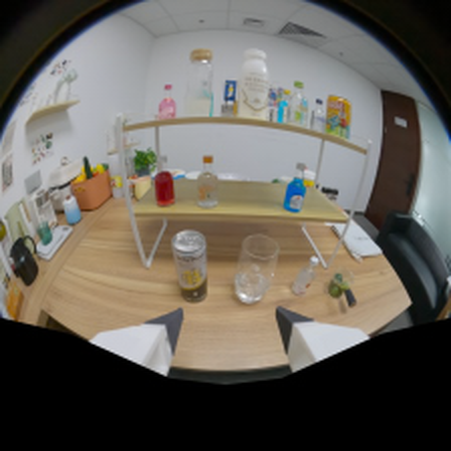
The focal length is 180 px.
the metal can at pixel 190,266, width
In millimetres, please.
I'd estimate 50 millimetres.
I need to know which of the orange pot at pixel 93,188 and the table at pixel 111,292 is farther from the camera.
The orange pot sits farther back.
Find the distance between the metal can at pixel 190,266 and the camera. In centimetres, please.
Somewhere near 27.1 centimetres.
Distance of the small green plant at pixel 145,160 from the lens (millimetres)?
1305 millimetres, roughly.
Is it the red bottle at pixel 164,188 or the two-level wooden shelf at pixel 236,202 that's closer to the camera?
The red bottle is the nearer one.
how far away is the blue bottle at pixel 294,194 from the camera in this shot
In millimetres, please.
320 millimetres, roughly.
